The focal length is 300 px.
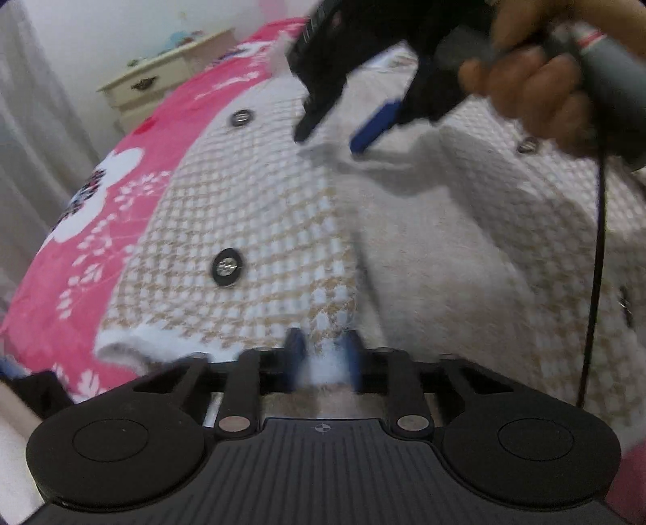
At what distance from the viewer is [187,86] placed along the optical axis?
0.511m

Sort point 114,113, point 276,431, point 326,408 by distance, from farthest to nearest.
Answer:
1. point 114,113
2. point 326,408
3. point 276,431

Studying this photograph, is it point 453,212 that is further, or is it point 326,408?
point 453,212

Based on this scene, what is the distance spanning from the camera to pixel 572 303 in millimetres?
133

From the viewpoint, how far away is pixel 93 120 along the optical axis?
93.7cm

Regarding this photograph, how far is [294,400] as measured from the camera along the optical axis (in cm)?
12.8

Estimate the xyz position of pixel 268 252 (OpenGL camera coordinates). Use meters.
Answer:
(-0.032, 0.010, -0.170)

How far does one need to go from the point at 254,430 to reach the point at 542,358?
143 mm

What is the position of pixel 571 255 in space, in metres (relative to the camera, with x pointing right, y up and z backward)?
(0.161, 0.009, -0.149)

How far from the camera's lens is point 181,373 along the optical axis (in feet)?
0.279

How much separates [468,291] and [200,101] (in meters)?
0.496

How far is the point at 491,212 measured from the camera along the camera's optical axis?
18.4 cm

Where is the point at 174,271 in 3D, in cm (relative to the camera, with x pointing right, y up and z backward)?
(-9.4, -0.1, -17.5)

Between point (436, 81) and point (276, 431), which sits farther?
point (436, 81)

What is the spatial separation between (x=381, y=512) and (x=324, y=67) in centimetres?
19.1

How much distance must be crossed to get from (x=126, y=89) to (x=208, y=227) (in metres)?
1.215

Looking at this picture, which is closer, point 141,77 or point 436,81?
point 436,81

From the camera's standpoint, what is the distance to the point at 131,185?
300mm

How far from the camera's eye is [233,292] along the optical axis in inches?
6.28

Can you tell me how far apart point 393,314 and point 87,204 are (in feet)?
1.271

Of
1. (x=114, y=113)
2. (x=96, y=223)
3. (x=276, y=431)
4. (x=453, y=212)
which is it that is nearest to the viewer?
(x=276, y=431)

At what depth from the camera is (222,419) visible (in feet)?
0.205

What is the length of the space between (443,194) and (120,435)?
0.719 ft
